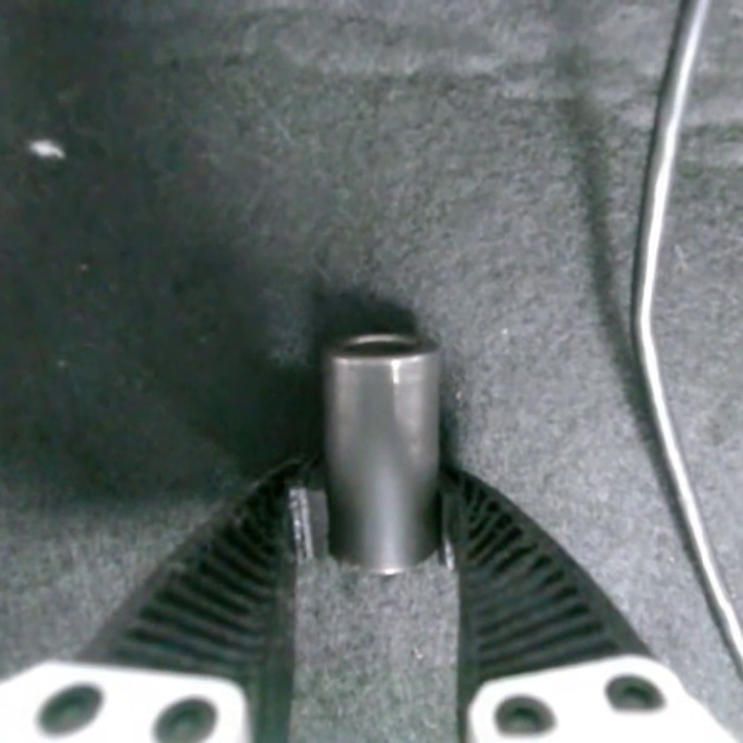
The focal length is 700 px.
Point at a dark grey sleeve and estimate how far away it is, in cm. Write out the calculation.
Location: (383, 449)
Edge pixels: (381, 333), (381, 573)
Apparent size = 573 - 333 = 240 px
Real size ≈ 3.8 cm
Depth = focal length * real size / apparent size = 700 * 3.8 / 240 = 11.1 cm
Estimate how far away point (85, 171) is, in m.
0.118
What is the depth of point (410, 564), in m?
0.113
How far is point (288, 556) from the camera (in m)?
0.104
